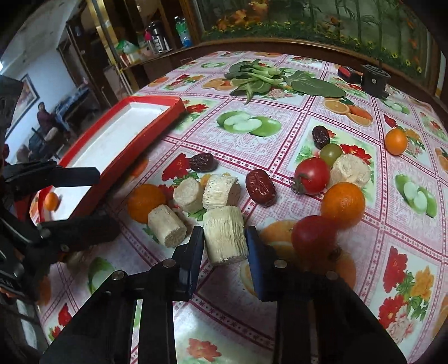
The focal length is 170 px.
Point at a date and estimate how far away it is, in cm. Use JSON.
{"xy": [260, 187], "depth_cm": 12.8}
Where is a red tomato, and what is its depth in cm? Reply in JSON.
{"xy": [311, 175], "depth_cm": 11.7}
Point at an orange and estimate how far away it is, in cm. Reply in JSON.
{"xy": [343, 203], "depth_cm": 9.4}
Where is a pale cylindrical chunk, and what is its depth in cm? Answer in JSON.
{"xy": [165, 224], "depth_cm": 12.1}
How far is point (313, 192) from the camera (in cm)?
12.1
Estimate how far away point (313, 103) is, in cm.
21.1
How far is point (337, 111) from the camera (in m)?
0.194
